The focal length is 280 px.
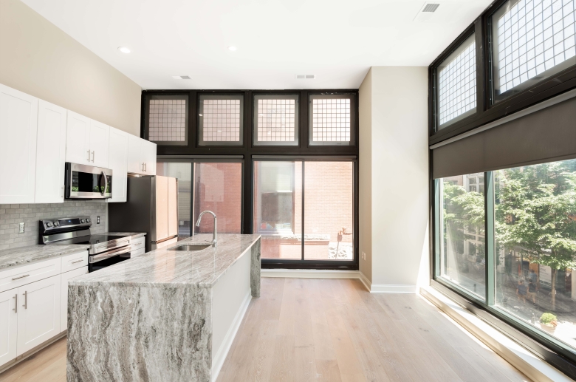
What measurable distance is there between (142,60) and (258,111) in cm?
188

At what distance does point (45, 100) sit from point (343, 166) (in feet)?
13.2

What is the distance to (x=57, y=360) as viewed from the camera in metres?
2.38

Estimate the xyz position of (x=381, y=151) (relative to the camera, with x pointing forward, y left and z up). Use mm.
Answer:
(4105, -1358, 580)

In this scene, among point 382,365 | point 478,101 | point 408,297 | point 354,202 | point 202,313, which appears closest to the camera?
point 202,313

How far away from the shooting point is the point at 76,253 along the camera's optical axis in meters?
2.80

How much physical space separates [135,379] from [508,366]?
2.81m

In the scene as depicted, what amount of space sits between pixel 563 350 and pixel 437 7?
3.11 metres

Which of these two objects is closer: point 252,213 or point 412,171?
point 412,171

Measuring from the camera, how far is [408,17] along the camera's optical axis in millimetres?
2945

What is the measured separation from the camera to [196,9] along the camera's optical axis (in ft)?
9.29

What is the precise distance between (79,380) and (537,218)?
3501 millimetres

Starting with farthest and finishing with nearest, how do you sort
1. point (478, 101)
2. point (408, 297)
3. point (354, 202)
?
1. point (354, 202)
2. point (408, 297)
3. point (478, 101)

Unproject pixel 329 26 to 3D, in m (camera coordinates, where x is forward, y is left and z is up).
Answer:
(3.11, -0.46, 1.81)

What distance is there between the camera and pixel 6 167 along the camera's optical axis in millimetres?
2311

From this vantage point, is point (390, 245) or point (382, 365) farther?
point (390, 245)

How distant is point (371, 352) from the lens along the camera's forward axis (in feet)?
8.24

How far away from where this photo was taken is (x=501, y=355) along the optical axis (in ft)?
8.03

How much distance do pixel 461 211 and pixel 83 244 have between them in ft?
14.0

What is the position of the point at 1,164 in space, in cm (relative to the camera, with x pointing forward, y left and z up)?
(227, 230, 21)

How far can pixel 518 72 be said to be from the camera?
2.49m

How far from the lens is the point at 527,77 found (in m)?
2.39

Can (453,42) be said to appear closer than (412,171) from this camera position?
Yes
